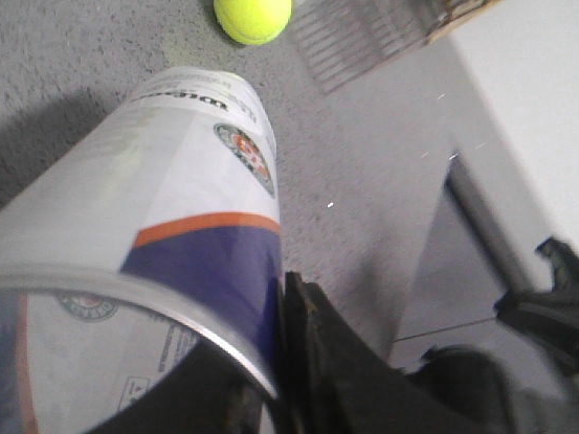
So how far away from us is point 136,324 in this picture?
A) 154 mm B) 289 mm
A)
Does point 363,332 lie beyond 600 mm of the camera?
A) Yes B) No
B)
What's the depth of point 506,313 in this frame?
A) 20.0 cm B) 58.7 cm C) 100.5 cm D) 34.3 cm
D)
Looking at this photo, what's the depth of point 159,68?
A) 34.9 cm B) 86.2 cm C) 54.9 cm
A)
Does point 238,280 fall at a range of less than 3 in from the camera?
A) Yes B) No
B)
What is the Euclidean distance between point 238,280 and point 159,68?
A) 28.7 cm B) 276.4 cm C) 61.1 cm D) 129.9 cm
A)
